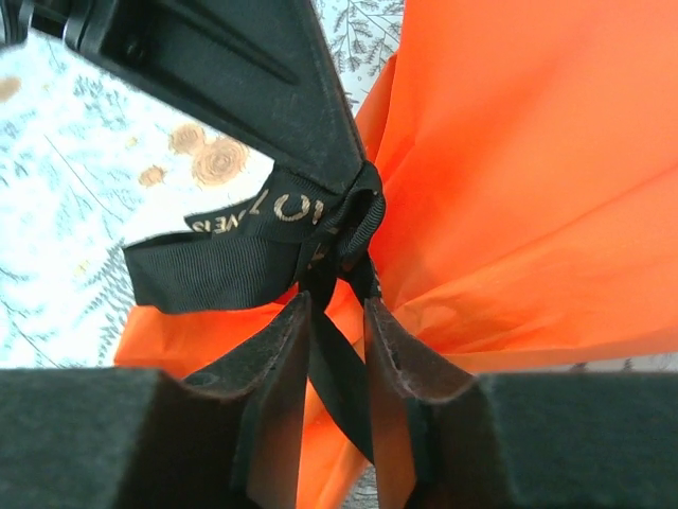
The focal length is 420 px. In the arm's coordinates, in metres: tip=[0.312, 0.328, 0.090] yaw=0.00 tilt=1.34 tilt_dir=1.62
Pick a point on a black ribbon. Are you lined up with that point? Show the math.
Black ribbon: pixel (213, 264)
Going straight down, the gripper lands at: (358, 335)
Gap right in the picture ≈ -0.035 m
Gap up in the picture ≈ 0.009 m
Picture right, in the arm's axes = (cos(yaw), sin(yaw)) = (cos(0.00), sin(0.00)) = (1.000, 0.000)
Picture up, in the arm's axes = (-sin(yaw), cos(yaw)) = (0.000, 1.000)
Move = gap right × picture right + gap up × picture up = -0.035 × (1.000, 0.000) + 0.009 × (0.000, 1.000) = (-0.035, 0.009) m
New position = tip + move = (0.312, 0.328) + (-0.035, 0.009) = (0.277, 0.337) m
Length of the move = √((-0.035)² + 0.009²) = 0.036 m
Lined up (within 0.02 m)? 0.036 ≥ 0.02, so no
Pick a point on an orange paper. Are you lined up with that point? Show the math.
Orange paper: pixel (530, 160)
Going straight down, the gripper lands at: (358, 335)
Gap right in the picture ≈ 0.086 m
Gap up in the picture ≈ 0.078 m
Picture right, in the arm's axes = (cos(yaw), sin(yaw)) = (cos(0.00), sin(0.00)) = (1.000, 0.000)
Picture up, in the arm's axes = (-sin(yaw), cos(yaw)) = (0.000, 1.000)
Move = gap right × picture right + gap up × picture up = 0.086 × (1.000, 0.000) + 0.078 × (0.000, 1.000) = (0.086, 0.078) m
New position = tip + move = (0.312, 0.328) + (0.086, 0.078) = (0.398, 0.406) m
Length of the move = √(0.086² + 0.078²) = 0.116 m
Lined up (within 0.02 m)? 0.116 ≥ 0.02, so no
